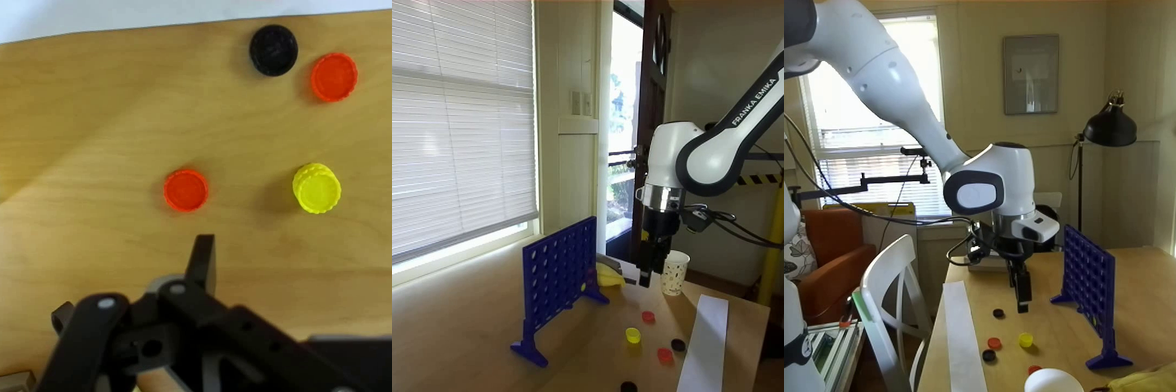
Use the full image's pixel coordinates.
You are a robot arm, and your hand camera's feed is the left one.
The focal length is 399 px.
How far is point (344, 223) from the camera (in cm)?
32.2
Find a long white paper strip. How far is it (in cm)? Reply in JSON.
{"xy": [62, 16], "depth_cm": 24.5}
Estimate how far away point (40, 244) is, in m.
0.299
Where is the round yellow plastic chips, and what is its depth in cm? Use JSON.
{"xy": [317, 188], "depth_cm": 29.0}
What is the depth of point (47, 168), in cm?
27.8
